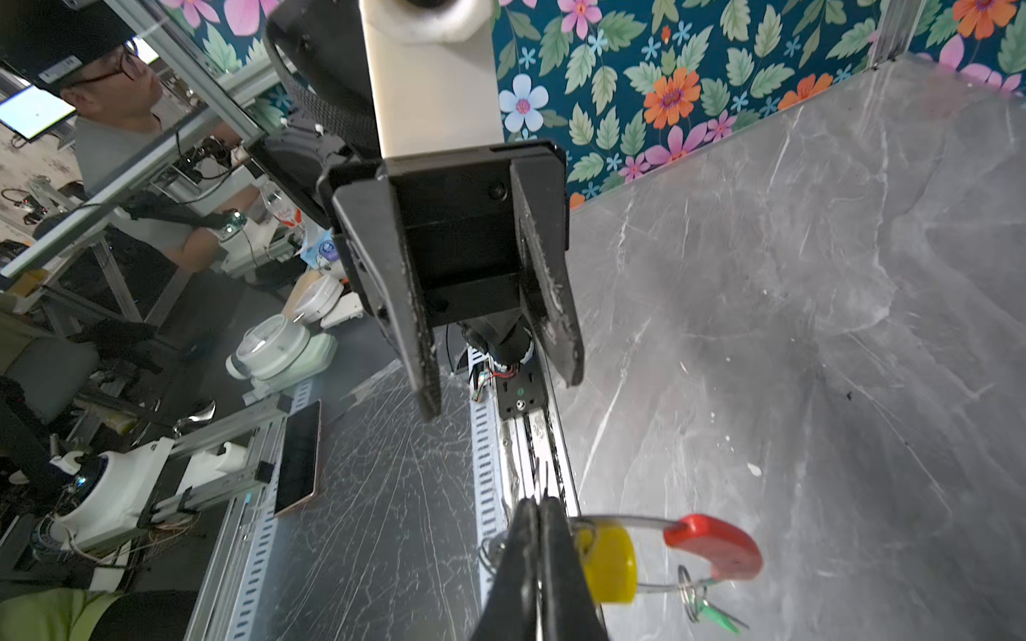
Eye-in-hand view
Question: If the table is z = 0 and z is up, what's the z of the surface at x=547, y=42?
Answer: It's 236 mm up.

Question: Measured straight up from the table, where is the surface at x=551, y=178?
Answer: It's 361 mm up.

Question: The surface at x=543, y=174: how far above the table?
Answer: Its height is 364 mm.

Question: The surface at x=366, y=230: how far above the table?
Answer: Its height is 387 mm.

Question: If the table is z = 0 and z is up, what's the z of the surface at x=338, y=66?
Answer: Its height is 406 mm.

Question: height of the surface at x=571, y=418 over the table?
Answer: It's 0 mm up.

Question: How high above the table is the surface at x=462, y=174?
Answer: It's 375 mm up.

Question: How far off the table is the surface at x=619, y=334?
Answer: It's 0 mm up.

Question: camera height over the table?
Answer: The camera is at 441 mm.

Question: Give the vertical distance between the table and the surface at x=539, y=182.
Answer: It's 364 mm up.

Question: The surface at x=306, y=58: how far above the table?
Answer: It's 414 mm up.

